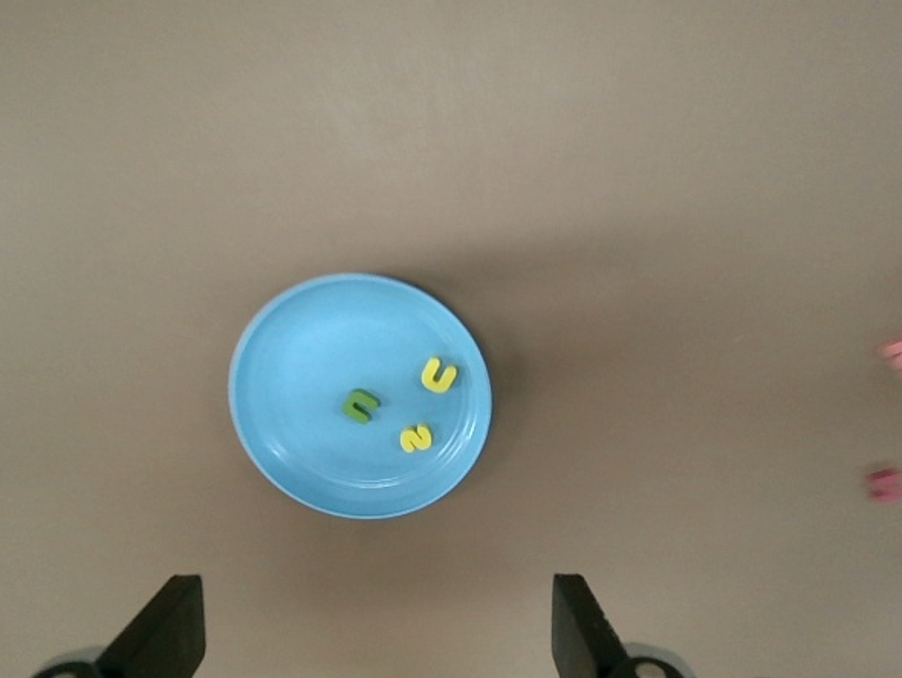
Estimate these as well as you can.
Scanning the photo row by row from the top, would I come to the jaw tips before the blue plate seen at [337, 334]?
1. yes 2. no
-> 2
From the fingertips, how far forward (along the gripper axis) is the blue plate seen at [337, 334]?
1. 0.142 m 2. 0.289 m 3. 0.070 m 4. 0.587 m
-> 2
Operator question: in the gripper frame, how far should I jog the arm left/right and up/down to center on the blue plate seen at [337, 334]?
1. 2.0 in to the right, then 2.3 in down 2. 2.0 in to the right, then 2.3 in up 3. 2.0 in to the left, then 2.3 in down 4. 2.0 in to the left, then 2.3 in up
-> 4
